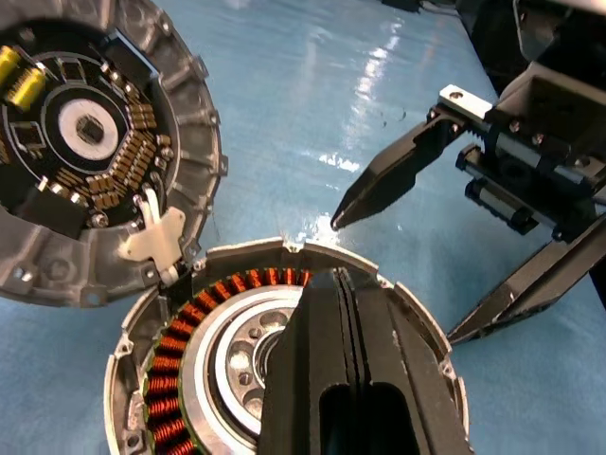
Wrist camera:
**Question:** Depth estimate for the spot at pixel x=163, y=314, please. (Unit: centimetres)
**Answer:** Around 11.2 cm.

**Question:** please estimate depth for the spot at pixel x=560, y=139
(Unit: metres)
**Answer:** Around 0.132 m.

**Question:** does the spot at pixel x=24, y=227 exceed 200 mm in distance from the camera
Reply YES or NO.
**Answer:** NO.

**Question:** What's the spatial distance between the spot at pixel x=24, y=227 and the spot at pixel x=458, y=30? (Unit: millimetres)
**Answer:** Around 740 mm.

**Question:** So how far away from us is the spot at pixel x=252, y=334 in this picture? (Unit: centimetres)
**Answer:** Around 10.7 cm.

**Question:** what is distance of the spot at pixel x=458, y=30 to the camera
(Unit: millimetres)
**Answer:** Around 643 mm.

